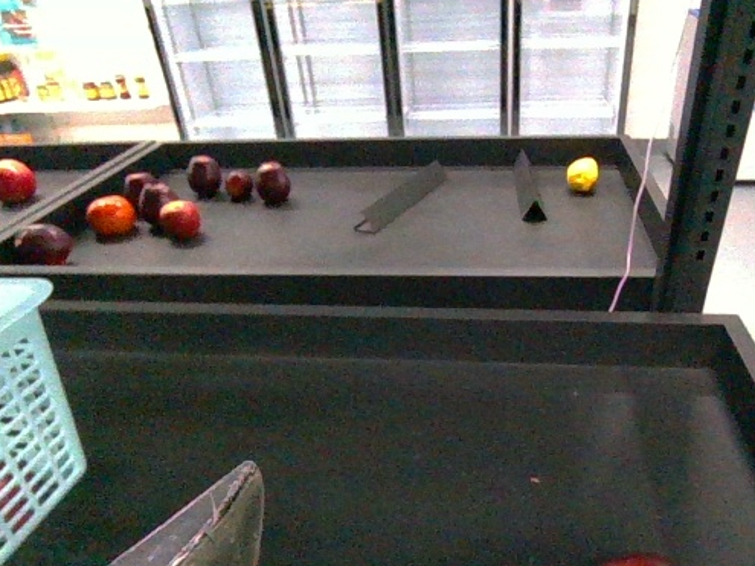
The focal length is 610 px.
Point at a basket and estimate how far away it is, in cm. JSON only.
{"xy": [22, 421], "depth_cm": 52.7}
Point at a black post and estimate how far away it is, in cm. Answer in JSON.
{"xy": [714, 131], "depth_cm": 66.5}
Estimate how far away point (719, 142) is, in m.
0.67
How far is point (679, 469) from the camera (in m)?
0.66
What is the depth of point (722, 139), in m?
0.67
